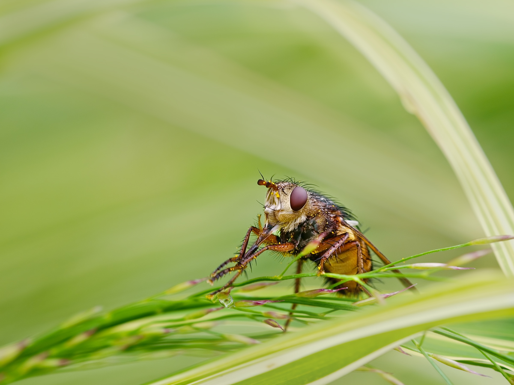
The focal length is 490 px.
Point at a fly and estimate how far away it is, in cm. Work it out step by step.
Pixel: (303, 228)
Edge pixels: (250, 226), (409, 280)
Size in the image = sqrt((409 - 250)^2 + (280 - 226)^2) = 168 px
Real size: about 1.1 cm
Distance = focal length * real size / size in the image = 490 * 1.1 / 168 = 3.2 cm
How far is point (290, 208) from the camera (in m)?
0.030
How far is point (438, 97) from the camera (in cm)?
3.2
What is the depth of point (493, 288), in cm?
1.6
